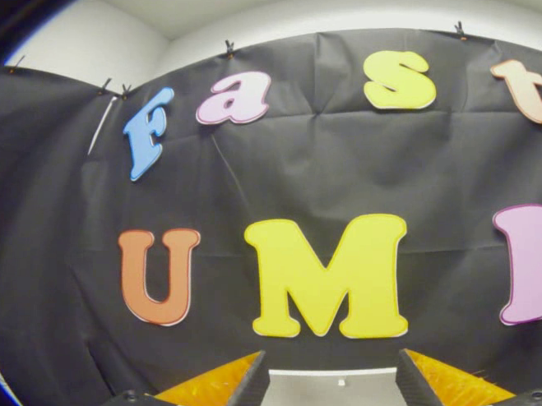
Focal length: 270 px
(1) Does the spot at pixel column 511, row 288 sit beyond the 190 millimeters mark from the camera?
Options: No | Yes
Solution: Yes
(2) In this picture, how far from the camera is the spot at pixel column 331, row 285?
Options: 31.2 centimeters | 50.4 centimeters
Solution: 50.4 centimeters
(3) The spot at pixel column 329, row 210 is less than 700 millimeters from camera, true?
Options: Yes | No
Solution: Yes
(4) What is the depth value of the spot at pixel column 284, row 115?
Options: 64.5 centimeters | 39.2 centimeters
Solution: 64.5 centimeters
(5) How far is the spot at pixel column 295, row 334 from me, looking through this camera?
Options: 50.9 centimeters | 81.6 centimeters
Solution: 50.9 centimeters
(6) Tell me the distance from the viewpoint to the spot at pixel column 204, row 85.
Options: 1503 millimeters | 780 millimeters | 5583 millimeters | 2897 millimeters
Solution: 780 millimeters
